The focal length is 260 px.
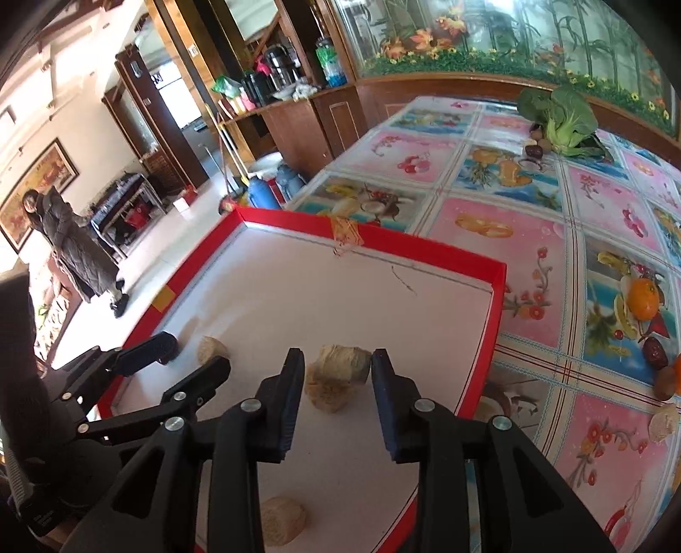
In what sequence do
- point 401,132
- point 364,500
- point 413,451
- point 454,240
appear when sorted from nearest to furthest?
point 413,451 → point 364,500 → point 454,240 → point 401,132

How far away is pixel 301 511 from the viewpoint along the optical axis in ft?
0.320

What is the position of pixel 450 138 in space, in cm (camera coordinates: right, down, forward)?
(16.1, -21.4, 30.6)

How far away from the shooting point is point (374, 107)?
1.092 meters

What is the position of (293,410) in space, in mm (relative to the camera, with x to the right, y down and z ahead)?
(-15, 43, 84)

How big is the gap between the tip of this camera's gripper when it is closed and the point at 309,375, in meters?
0.019

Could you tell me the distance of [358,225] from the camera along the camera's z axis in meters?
0.185

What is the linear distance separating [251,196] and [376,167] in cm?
139.1

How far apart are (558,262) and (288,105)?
56.20 inches

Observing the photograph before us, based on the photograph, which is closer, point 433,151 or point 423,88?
point 433,151

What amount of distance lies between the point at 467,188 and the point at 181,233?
102.82 inches

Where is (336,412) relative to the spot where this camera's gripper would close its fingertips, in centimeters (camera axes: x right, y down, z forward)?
(-0.2, 3.3, 0.5)

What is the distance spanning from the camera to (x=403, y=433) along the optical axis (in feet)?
0.226

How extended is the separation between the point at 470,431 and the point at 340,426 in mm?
80

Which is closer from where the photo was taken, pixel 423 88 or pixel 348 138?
pixel 423 88

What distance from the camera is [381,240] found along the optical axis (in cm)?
18.3

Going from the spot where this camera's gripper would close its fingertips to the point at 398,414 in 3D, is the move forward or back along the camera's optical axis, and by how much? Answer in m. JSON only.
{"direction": "back", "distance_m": 0.054}

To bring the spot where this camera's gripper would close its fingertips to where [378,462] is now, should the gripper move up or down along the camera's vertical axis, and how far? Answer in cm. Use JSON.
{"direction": "down", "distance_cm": 5.3}

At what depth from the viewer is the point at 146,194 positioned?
2.695 metres

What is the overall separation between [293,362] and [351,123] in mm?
1409

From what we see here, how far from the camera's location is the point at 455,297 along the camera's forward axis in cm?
15.7

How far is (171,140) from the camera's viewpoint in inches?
95.24

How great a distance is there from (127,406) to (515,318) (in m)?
0.323

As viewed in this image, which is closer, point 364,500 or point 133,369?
point 364,500

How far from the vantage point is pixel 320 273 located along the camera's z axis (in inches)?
7.84

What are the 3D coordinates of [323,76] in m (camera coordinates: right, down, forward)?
(-0.075, -1.108, 1.045)

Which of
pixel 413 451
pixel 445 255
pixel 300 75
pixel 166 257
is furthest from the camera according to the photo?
pixel 166 257
